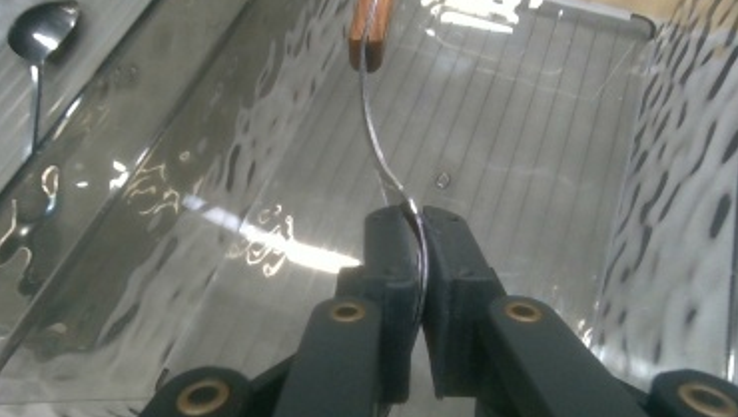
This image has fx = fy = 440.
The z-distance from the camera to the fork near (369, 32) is 11 cm.
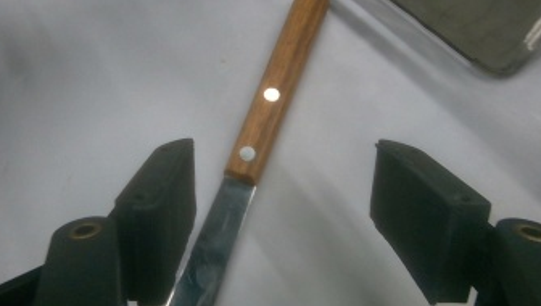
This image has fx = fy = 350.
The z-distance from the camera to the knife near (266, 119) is 14 cm.
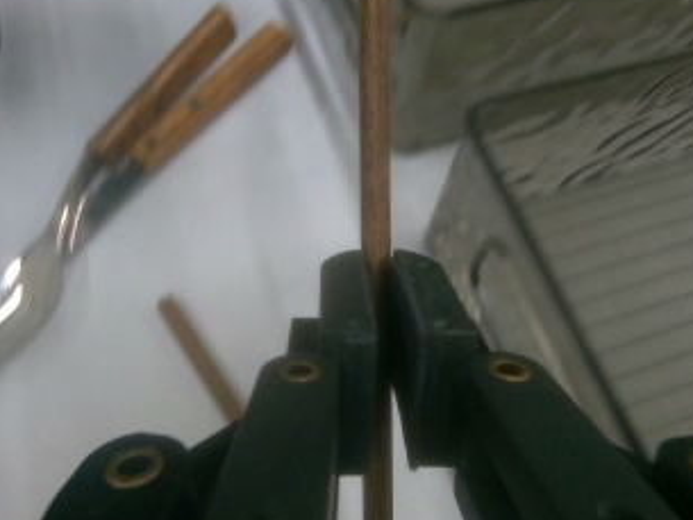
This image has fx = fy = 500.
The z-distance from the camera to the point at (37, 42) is 24 cm.
